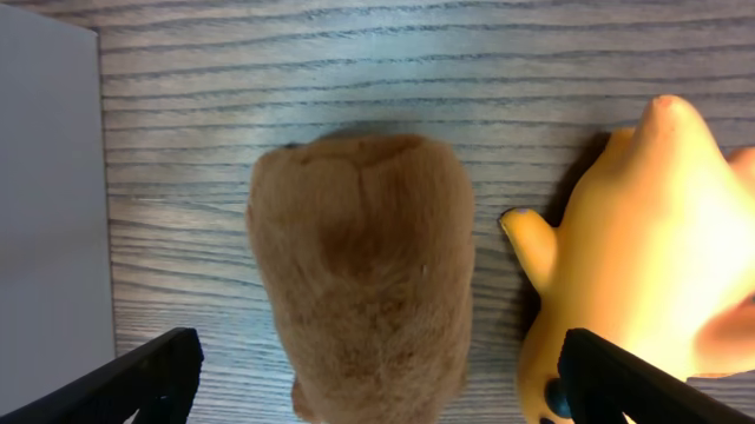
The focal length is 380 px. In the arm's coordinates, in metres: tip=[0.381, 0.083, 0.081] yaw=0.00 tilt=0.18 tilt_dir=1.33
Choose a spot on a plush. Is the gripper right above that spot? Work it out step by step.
Plush: at (360, 271)
Where the gripper would land: (372, 337)
Offset right in the image ≈ -0.003 m
Offset up in the image ≈ 0.017 m
Image right, in the arm's axes = (cos(yaw), sin(yaw)) = (cos(0.00), sin(0.00)) = (1.000, 0.000)
Image up, in the arm's axes = (-sin(yaw), cos(yaw)) = (0.000, 1.000)
Move = offset right * image right + offset up * image up = -0.003 * (1.000, 0.000) + 0.017 * (0.000, 1.000) = (-0.003, 0.017) m
New position = tip + move = (0.381, 0.083) + (-0.003, 0.017) = (0.378, 0.100) m
Length of the move = sqrt((-0.003)^2 + 0.017^2) = 0.017 m
Lined up (within 0.02 m)? 0.017 < 0.02, so yes
